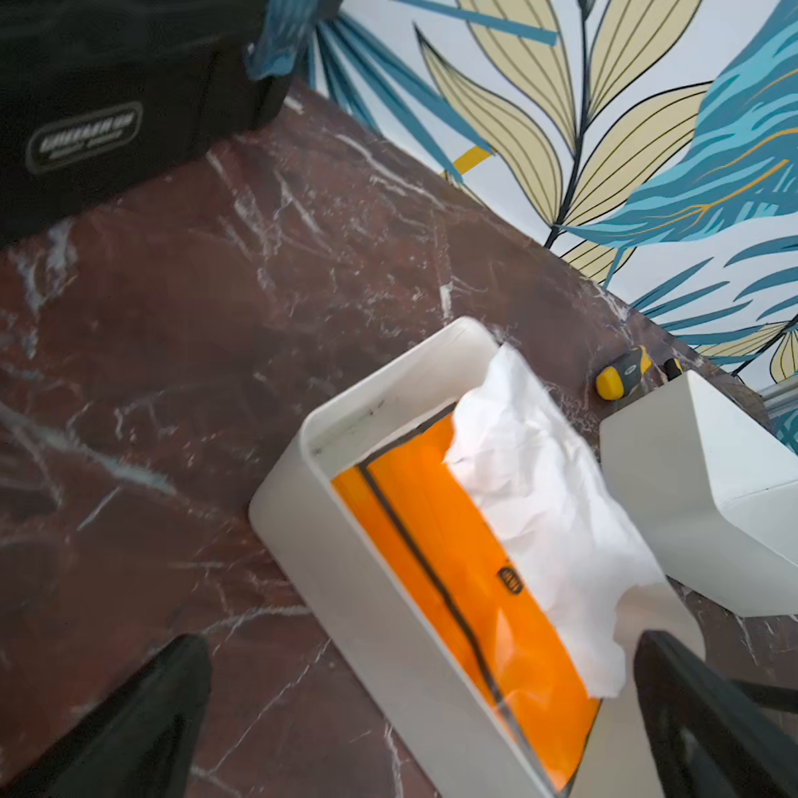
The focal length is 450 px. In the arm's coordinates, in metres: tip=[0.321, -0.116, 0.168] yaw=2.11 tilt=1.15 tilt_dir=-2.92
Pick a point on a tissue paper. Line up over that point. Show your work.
Tissue paper: pixel (545, 499)
Spot straight below the gripper: (231, 681)
Offset right in the image ≈ 0.102 m
Offset up in the image ≈ 0.068 m
Image right, in the arm's axes = (cos(yaw), sin(yaw)) = (cos(2.11), sin(2.11)) = (-0.513, 0.858)
Image up, in the arm's axes = (-sin(yaw), cos(yaw)) = (-0.858, -0.513)
Move = offset right × image right + offset up × image up = 0.102 × (-0.513, 0.858) + 0.068 × (-0.858, -0.513) = (-0.111, 0.053) m
Target = tip + move = (0.321, -0.116) + (-0.111, 0.053) = (0.210, -0.063) m
Distance to move = √((-0.111)² + 0.053²) = 0.123 m
Lined up to begin with (within 0.02 m)? 0.123 ≥ 0.02, so no
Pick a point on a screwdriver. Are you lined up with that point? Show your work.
Screwdriver: pixel (619, 374)
Spot straight below the gripper: (231, 681)
Offset right in the image ≈ 0.323 m
Offset up in the image ≈ 0.262 m
Image right, in the arm's axes = (cos(yaw), sin(yaw)) = (cos(2.11), sin(2.11)) = (-0.513, 0.858)
Image up, in the arm's axes = (-sin(yaw), cos(yaw)) = (-0.858, -0.513)
Move = offset right × image right + offset up × image up = 0.323 × (-0.513, 0.858) + 0.262 × (-0.858, -0.513) = (-0.390, 0.143) m
Target = tip + move = (0.321, -0.116) + (-0.390, 0.143) = (-0.069, 0.027) m
Distance to move = √((-0.390)² + 0.143²) = 0.415 m
Lined up (within 0.02 m)? 0.415 ≥ 0.02, so no
